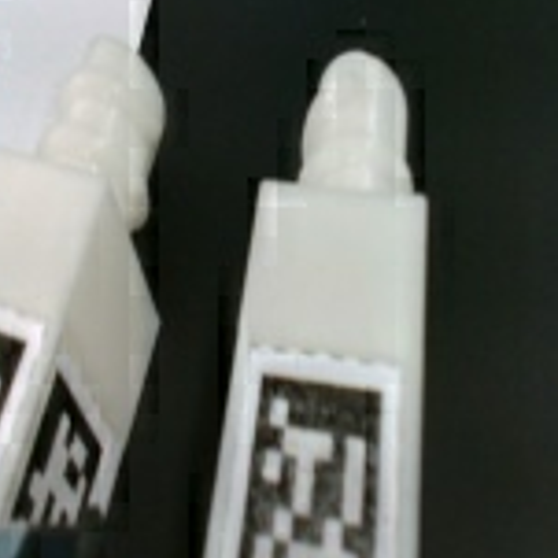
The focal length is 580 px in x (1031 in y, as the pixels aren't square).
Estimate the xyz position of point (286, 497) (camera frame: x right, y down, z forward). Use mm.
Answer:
(1, 18, 86)

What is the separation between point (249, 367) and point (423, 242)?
31 millimetres

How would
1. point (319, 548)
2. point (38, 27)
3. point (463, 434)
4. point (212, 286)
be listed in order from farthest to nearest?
point (38, 27) → point (212, 286) → point (463, 434) → point (319, 548)

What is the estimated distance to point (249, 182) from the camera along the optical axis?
0.147m

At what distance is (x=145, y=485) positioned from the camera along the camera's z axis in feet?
0.409

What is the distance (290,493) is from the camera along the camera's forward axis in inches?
3.40

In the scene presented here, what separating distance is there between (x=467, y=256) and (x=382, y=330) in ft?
0.152

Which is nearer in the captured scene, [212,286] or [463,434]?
[463,434]

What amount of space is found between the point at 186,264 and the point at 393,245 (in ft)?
0.201

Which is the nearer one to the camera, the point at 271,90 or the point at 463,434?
the point at 463,434

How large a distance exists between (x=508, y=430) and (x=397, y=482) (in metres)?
0.043

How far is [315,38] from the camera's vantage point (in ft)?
0.528

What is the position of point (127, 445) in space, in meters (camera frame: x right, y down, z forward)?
(-0.033, 0.020, 0.129)

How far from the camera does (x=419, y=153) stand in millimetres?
142

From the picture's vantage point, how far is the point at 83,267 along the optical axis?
0.356ft

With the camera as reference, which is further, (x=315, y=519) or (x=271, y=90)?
(x=271, y=90)

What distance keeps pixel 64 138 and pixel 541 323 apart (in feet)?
0.339

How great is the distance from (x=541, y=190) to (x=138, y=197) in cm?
9.2

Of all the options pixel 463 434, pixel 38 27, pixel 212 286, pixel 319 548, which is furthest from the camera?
pixel 38 27

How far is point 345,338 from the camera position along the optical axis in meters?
0.093

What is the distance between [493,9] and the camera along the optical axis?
154mm

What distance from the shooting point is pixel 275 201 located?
0.105 meters

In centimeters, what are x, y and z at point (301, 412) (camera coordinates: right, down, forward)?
(0.3, 1.2, 9.0)
